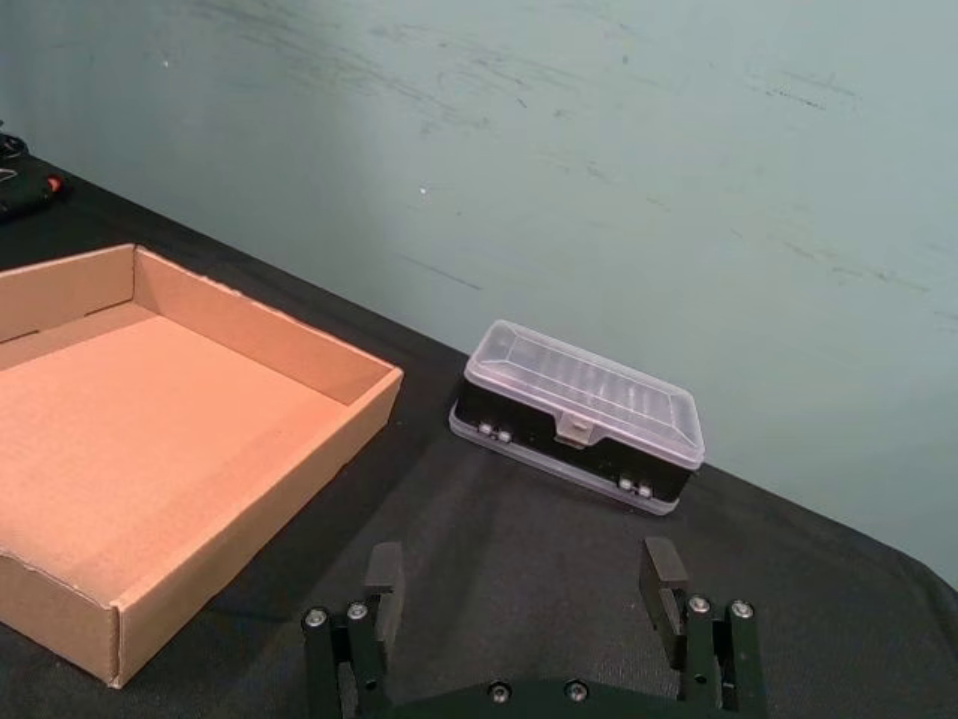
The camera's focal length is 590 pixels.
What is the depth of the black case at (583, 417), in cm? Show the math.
Physical size: about 15.4 cm
Opposite edges: (463, 370), (701, 465)
Apparent size = sqrt((701 - 463)^2 + (465 - 370)^2) = 256 px
Distance from the camera = focal length * physical size / apparent size = 590 * 15.4 / 256 = 35.5 cm
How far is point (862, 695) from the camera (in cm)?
30.0
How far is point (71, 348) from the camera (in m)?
0.331
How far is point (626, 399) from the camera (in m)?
0.388
